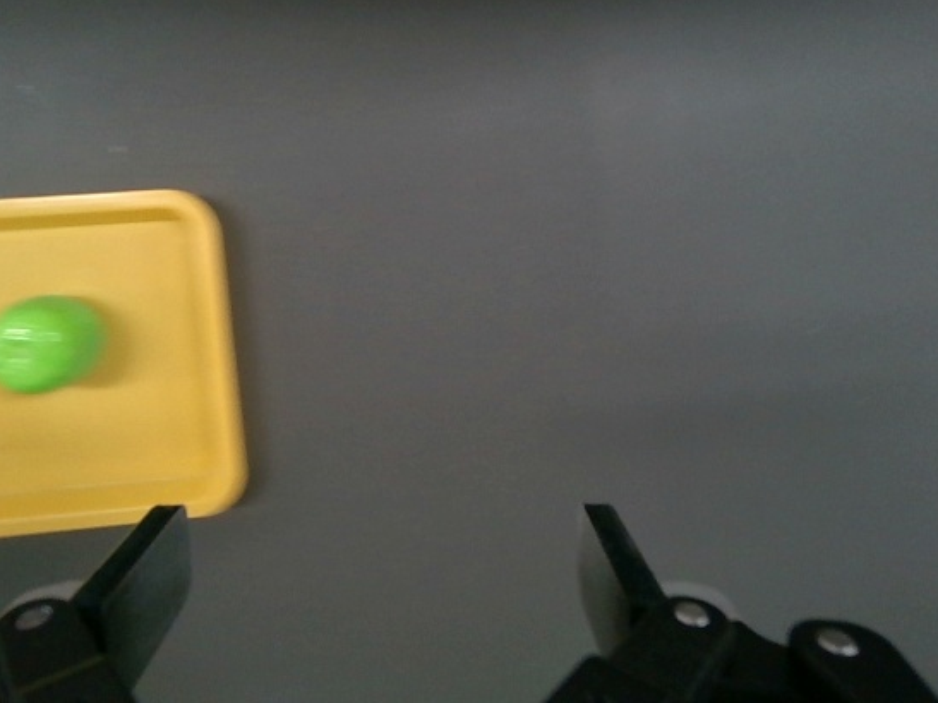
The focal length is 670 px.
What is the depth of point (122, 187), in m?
0.518
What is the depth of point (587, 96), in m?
0.550
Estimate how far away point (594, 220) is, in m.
0.564
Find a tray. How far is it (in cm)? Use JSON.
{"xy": [141, 436], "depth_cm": 54.1}
